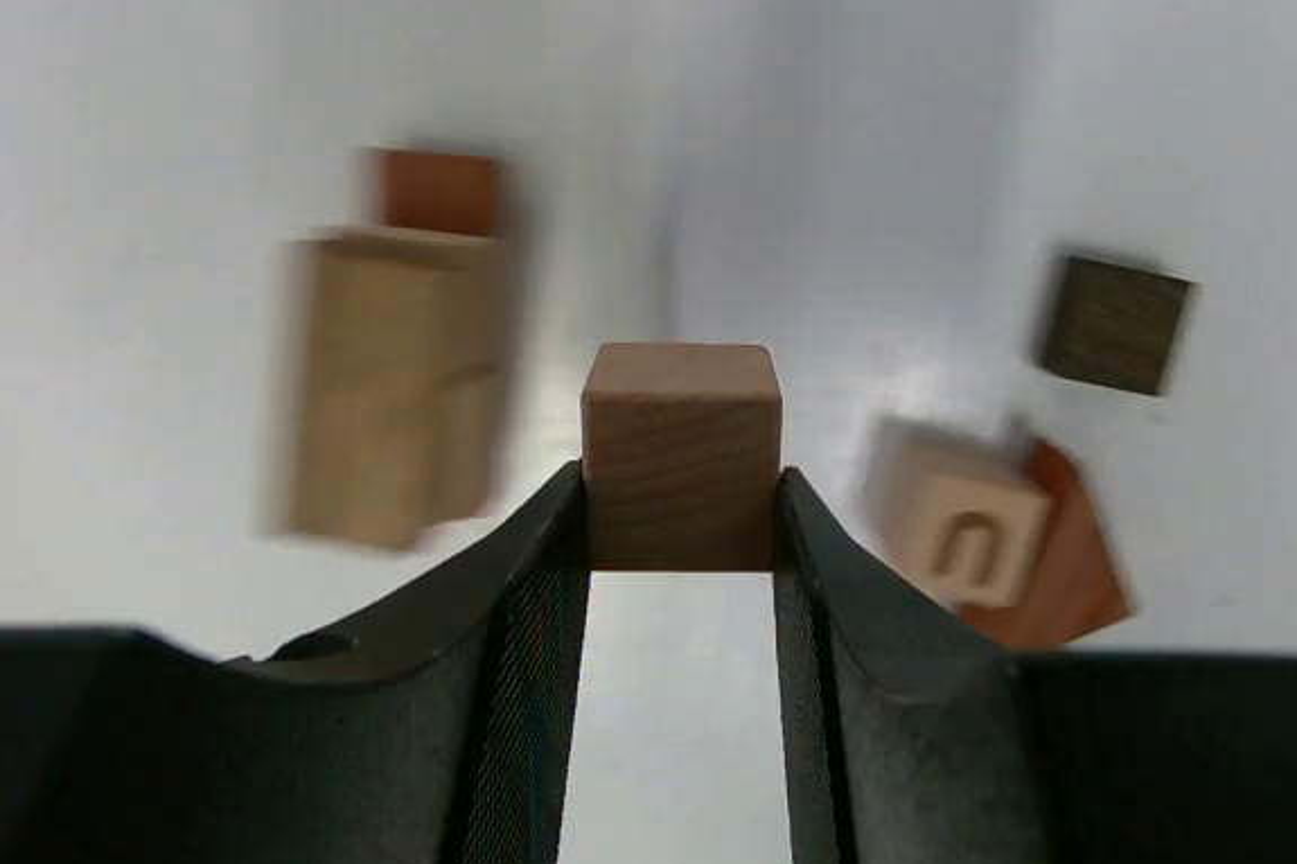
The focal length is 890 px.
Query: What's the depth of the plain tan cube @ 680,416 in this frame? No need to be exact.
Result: 5 in
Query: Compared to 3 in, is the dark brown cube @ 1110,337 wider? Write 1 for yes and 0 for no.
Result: 0
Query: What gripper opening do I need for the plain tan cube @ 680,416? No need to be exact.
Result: 1 in
